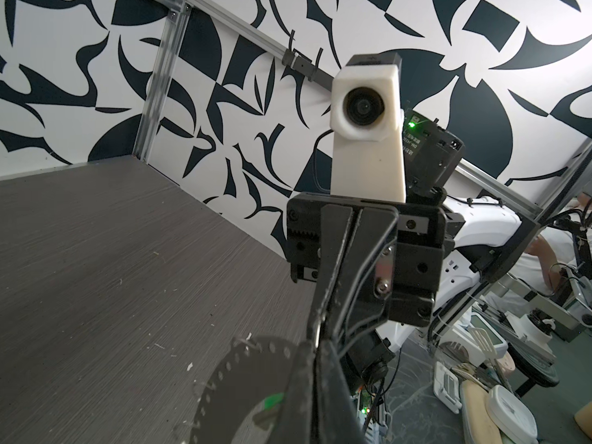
i need the depth for pixel [87, 226] Answer: The camera is 56.9cm from pixel [87, 226].
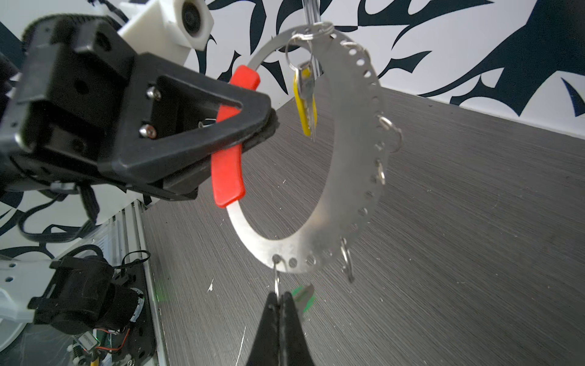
i need the depth for pixel [119, 44] Answer: The camera is 10.7cm from pixel [119, 44].
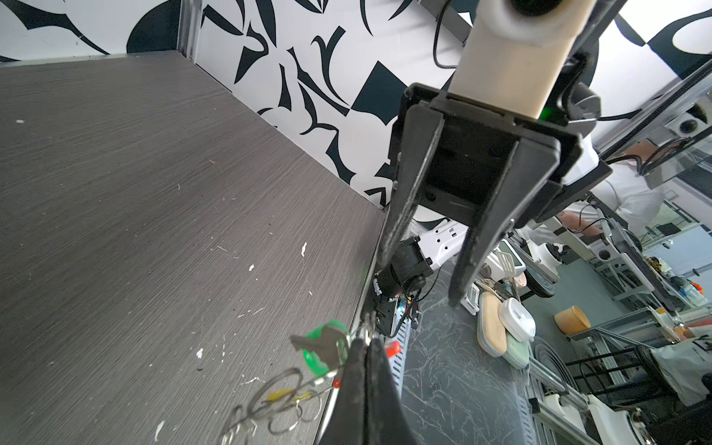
i need the depth for pixel [650, 418] Answer: The camera is 64.2cm from pixel [650, 418].
